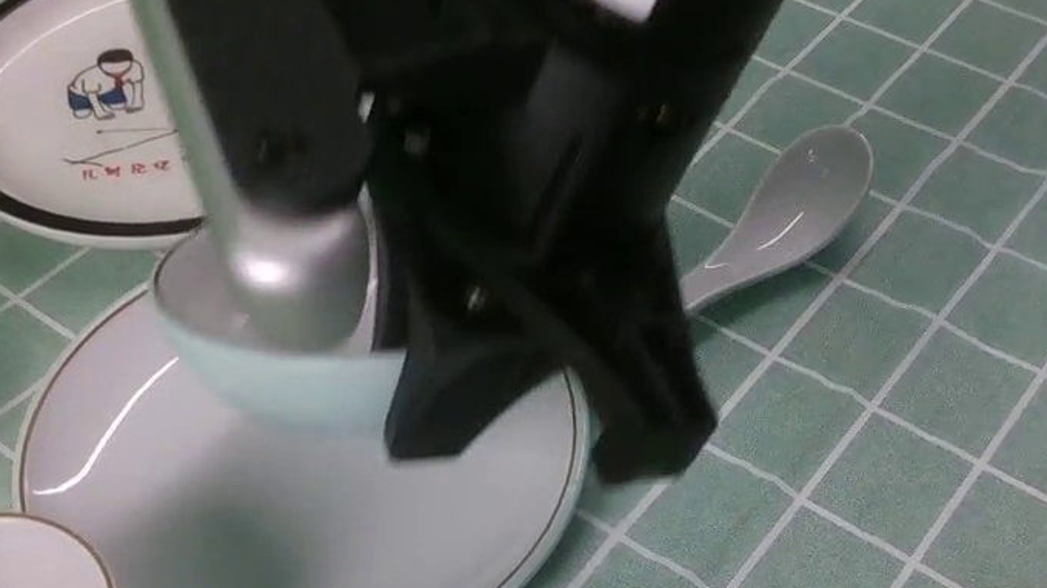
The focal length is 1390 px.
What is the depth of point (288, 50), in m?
0.239
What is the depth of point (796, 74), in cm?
59.7
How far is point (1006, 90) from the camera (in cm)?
58.8
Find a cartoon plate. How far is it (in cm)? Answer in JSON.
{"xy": [48, 114], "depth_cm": 57.2}
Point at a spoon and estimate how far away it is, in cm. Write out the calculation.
Position in the image: (813, 183)
Endpoints: (748, 202), (814, 253)
Apparent span = √((814 − 748)² + (253 − 202)²) = 83 px
True span ≈ 3.3 cm
Depth = focal length × true span ÷ apparent span = 1390 × 3.3 ÷ 83 = 55.3 cm
